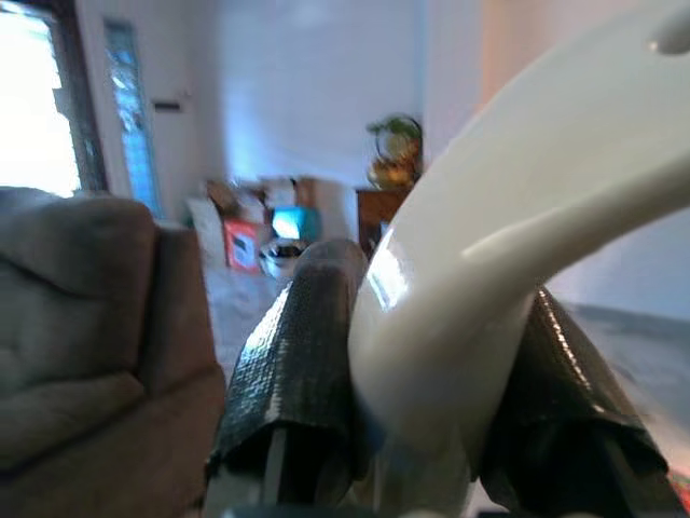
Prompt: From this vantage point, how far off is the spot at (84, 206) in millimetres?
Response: 930 mm

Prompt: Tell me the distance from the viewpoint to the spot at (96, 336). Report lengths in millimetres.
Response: 915 mm

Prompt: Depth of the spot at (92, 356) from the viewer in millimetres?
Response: 920 mm

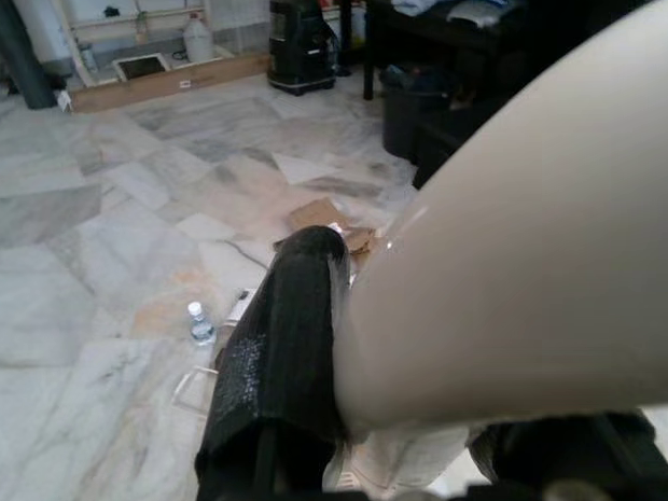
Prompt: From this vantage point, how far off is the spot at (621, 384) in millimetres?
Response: 63 mm

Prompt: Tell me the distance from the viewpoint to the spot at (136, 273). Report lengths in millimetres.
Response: 1184 mm

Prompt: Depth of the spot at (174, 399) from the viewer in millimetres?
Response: 901 mm

